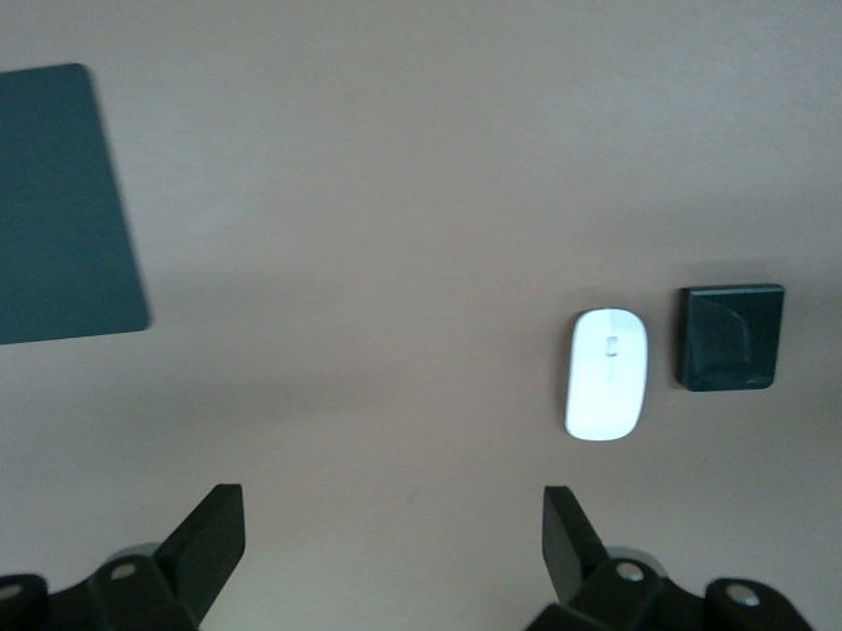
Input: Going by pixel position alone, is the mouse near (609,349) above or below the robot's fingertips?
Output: The mouse near (609,349) appears above the robot's fingertips in the photo.
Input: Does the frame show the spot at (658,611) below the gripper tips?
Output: Yes.
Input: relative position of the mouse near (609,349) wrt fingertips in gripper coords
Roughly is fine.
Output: 15 cm right, 2 cm up and 24 cm forward, gripper frame.
